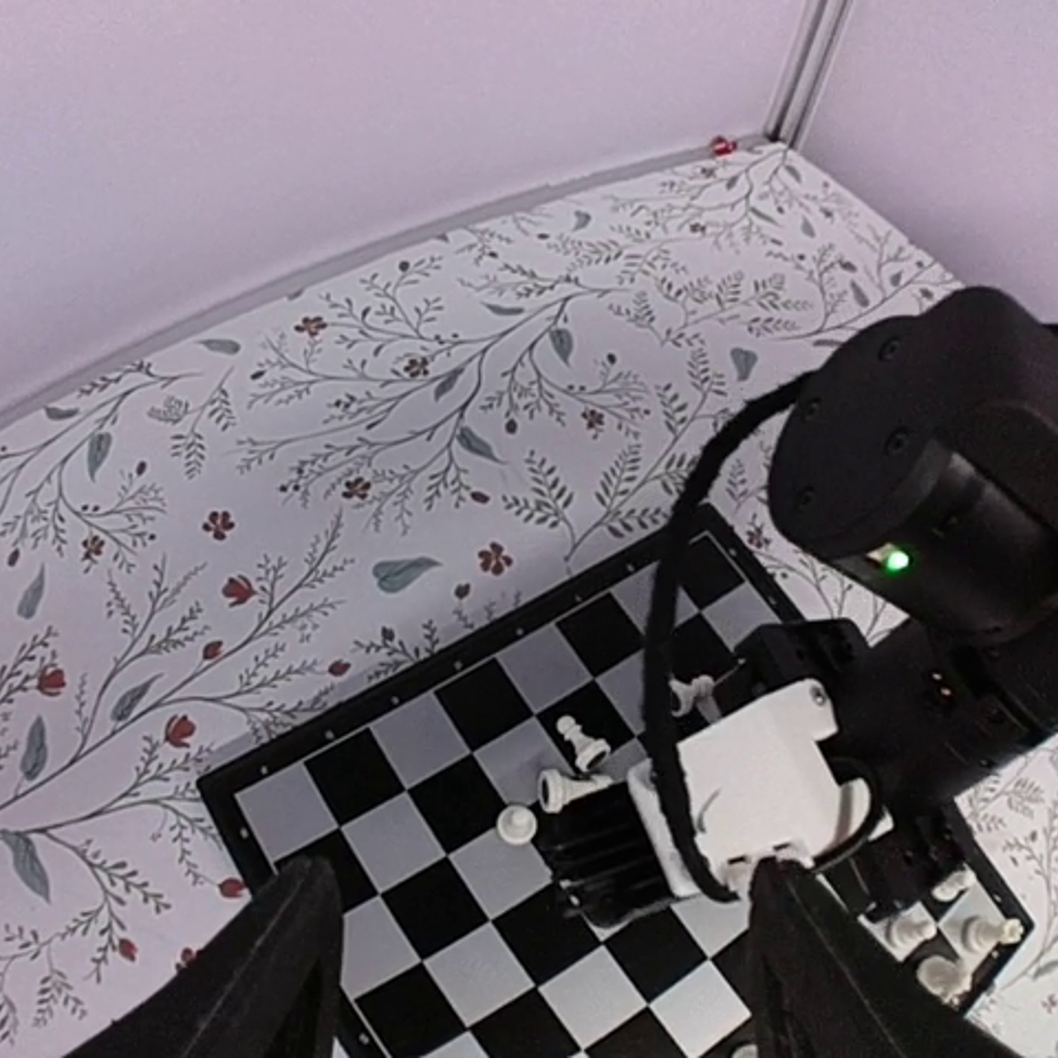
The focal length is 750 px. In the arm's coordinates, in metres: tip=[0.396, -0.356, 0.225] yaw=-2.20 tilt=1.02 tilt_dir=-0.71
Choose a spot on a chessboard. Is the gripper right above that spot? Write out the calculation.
Chessboard: at (468, 964)
Where the gripper would land: (475, 931)
Offset right in the picture: about -0.003 m
Offset up in the picture: about -0.013 m
Picture right, in the arm's axes = (cos(yaw), sin(yaw)) = (cos(-2.20), sin(-2.20)) = (-0.589, -0.808)
Picture up, in the arm's axes = (-sin(yaw), cos(yaw)) = (0.808, -0.589)
Move = offset right * picture right + offset up * picture up = -0.003 * (-0.589, -0.808) + (-0.013) * (0.808, -0.589) = (-0.009, 0.010) m
Target = tip + move = (0.396, -0.356) + (-0.009, 0.010) = (0.387, -0.346) m
Distance to move = sqrt((-0.009)^2 + 0.010^2) = 0.013 m
Lined up (within 0.02 m)? 0.013 < 0.02, so yes
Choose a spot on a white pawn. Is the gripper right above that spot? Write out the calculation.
White pawn: at (981, 935)
Where the gripper would land: (475, 931)
Offset right in the picture: about 0.232 m
Offset up in the picture: about -0.023 m
Picture right, in the arm's axes = (cos(yaw), sin(yaw)) = (cos(-2.20), sin(-2.20)) = (-0.589, -0.808)
Picture up, in the arm's axes = (-sin(yaw), cos(yaw)) = (0.808, -0.589)
Move = offset right * picture right + offset up * picture up = 0.232 * (-0.589, -0.808) + (-0.023) * (0.808, -0.589) = (-0.155, -0.174) m
Target = tip + move = (0.396, -0.356) + (-0.155, -0.174) = (0.241, -0.530) m
Distance to move = sqrt((-0.155)^2 + (-0.174)^2) = 0.233 m
Lined up (within 0.02 m)? 0.233 >= 0.02, so no
